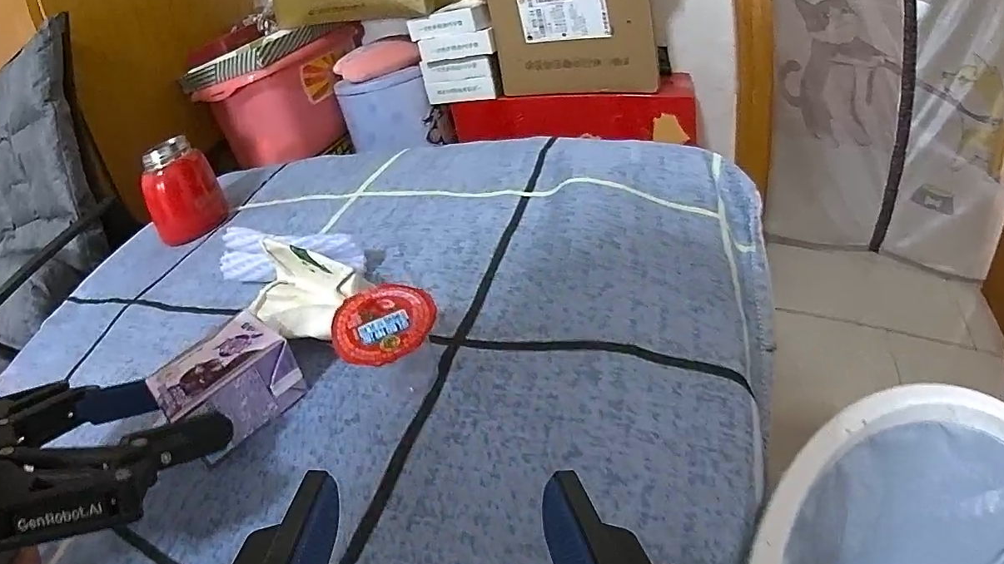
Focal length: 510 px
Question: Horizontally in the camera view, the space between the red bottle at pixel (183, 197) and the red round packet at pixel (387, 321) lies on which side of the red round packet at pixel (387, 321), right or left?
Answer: left

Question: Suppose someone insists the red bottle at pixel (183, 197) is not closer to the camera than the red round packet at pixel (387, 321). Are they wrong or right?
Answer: right

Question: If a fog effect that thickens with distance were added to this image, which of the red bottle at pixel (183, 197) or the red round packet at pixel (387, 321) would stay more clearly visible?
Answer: the red round packet

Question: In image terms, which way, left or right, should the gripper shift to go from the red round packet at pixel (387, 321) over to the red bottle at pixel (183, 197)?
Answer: left

